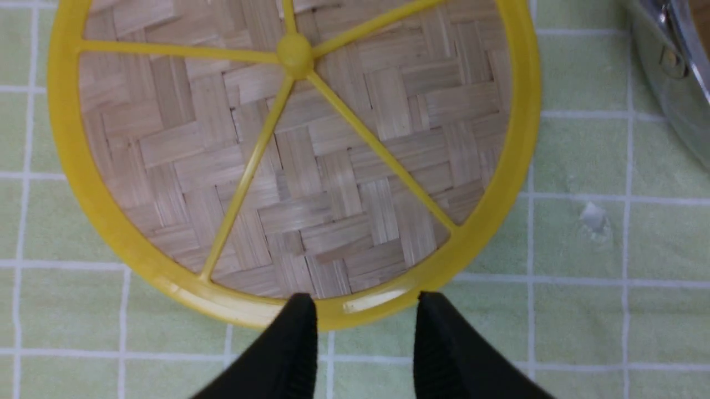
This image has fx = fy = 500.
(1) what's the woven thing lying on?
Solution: a green checked cloth
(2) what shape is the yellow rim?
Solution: round, like a ring
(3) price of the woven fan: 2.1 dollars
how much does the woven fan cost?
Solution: the woven fan costs 2.1 dollars.
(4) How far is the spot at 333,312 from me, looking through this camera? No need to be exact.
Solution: 21 centimetres
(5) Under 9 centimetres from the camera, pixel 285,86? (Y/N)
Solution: N
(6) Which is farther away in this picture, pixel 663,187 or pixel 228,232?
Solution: Pixel 663,187
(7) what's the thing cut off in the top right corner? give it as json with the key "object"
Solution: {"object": "shiny metal container"}
